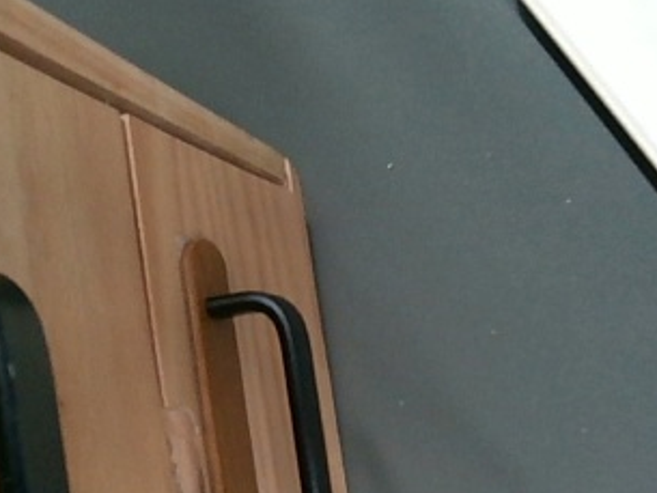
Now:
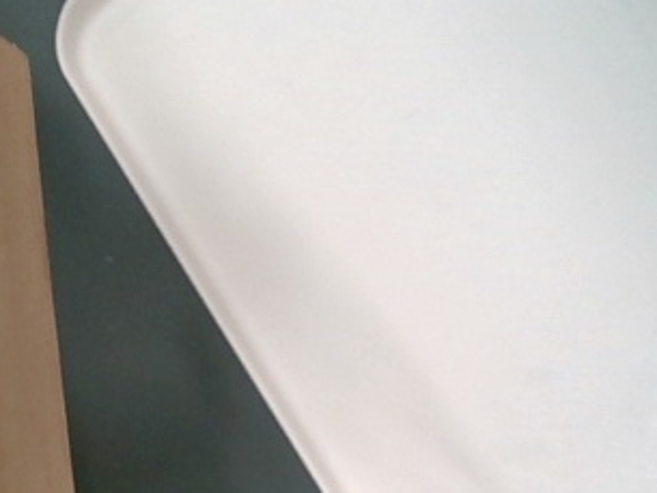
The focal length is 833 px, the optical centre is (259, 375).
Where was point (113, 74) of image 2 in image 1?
out of view
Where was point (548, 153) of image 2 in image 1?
out of view
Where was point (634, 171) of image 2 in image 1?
out of view
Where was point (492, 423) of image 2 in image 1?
out of view
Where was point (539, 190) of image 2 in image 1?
out of view
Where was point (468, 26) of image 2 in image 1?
out of view
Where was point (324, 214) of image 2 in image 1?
out of view
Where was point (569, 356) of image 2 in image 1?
out of view
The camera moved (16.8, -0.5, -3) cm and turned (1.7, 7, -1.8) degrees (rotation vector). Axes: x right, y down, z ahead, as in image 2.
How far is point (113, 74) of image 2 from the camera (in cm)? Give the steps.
Same point in image 1: out of view, so can't triangulate
Depth by eye ≈ 40.4 cm
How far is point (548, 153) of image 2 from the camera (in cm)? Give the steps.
Same point in image 1: out of view, so can't triangulate
Depth by eye ≈ 35.2 cm
